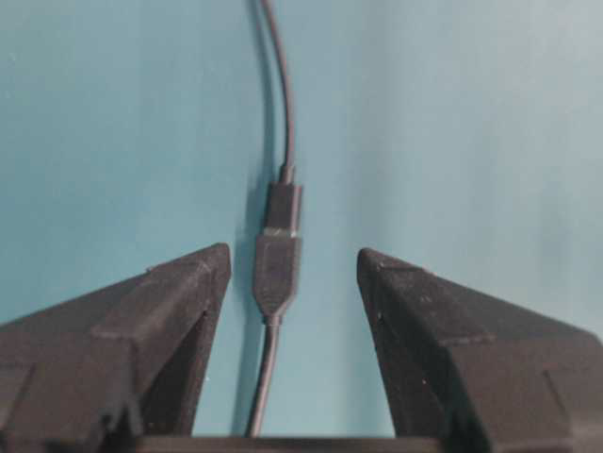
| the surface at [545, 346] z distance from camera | 8 centimetres. |
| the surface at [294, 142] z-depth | 26 centimetres. |
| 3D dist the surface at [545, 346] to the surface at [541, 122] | 22 centimetres. |
